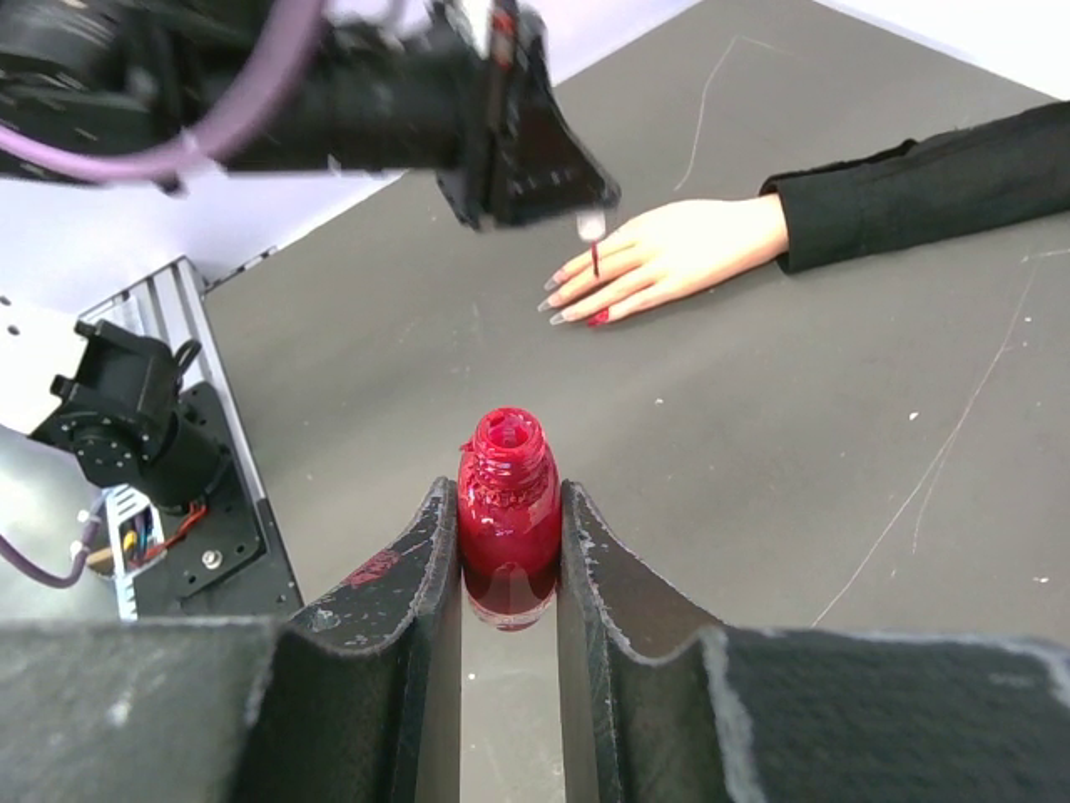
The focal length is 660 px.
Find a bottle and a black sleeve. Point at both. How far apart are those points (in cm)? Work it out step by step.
Bottle: pixel (507, 477), depth: about 11.4 cm
Black sleeve: pixel (997, 174), depth: about 45.2 cm
Gap in the image plane: about 37.1 cm
Depth gap = 45.2 - 11.4 = 33.8 cm
Straight-line distance = sqrt(gap in the image plane^2 + depth gap^2) = sqrt(37.1^2 + 33.8^2) = 50.2 cm
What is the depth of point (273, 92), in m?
0.249
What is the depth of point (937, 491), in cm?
38.6
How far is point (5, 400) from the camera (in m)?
0.384
